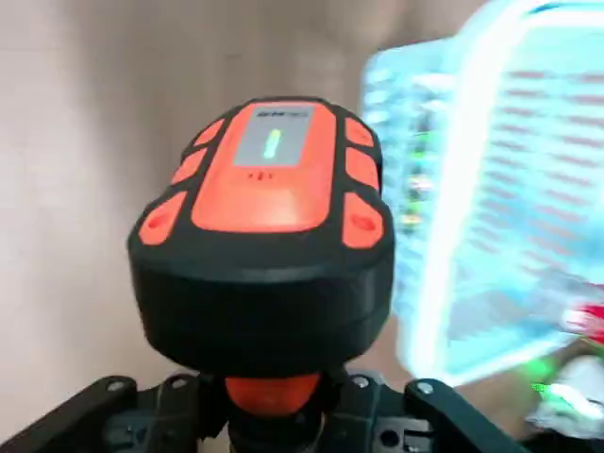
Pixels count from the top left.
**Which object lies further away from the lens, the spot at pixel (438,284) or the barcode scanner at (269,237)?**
The spot at pixel (438,284)

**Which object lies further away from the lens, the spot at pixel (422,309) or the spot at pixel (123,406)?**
The spot at pixel (422,309)

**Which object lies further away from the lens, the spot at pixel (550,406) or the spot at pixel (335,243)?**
The spot at pixel (550,406)

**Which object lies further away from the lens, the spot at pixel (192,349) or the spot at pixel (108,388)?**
The spot at pixel (108,388)

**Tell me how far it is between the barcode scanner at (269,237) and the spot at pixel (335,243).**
1.4 cm

